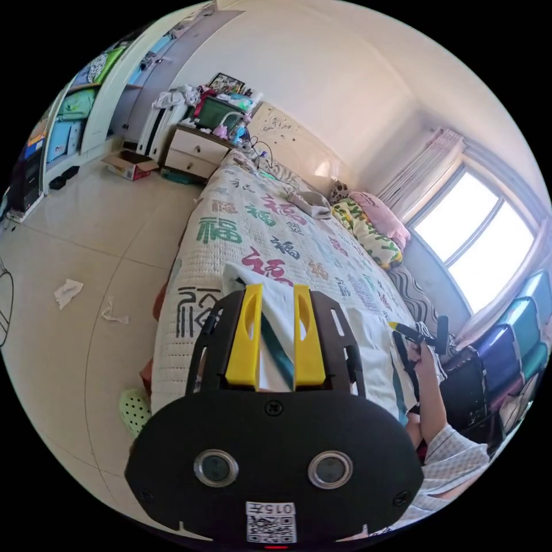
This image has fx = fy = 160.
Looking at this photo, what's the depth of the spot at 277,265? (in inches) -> around 15.4 inches
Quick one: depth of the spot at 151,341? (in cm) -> around 50.1 centimetres
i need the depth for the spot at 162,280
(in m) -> around 0.693 metres
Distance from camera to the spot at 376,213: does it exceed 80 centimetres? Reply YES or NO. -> YES
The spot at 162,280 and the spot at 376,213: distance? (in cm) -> around 218.4 centimetres
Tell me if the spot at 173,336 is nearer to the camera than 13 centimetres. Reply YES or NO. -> NO
